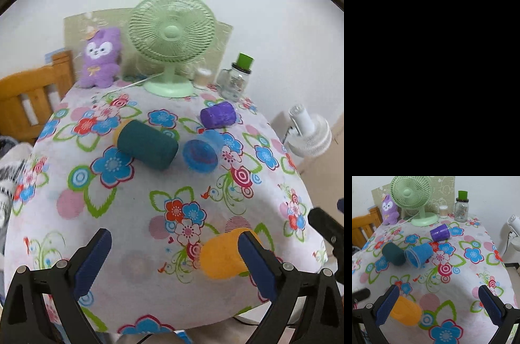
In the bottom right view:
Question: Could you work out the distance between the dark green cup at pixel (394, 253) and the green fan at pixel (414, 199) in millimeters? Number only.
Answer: 267

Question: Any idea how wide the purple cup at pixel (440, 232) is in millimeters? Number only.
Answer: 77

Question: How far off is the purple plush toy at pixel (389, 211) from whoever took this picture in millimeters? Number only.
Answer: 507

